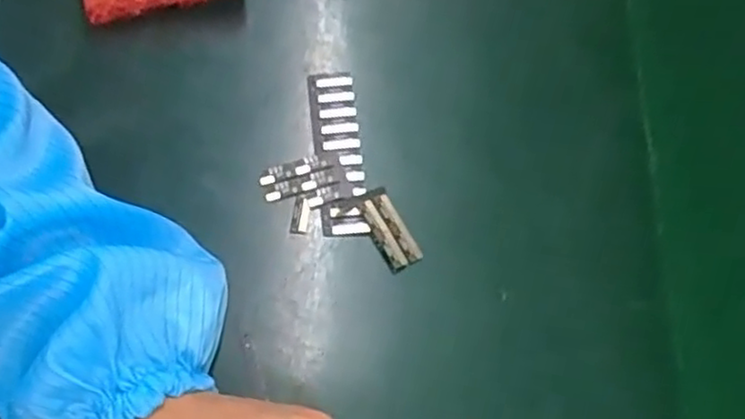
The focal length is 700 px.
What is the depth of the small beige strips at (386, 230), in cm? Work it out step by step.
Edges: (365, 193), (409, 267)
True span ≈ 4.5 cm
Apparent span = √((409 - 365)² + (267 - 193)²) = 86 px
Depth = focal length × true span / apparent span = 700 × 4.5 / 86 = 36.6 cm
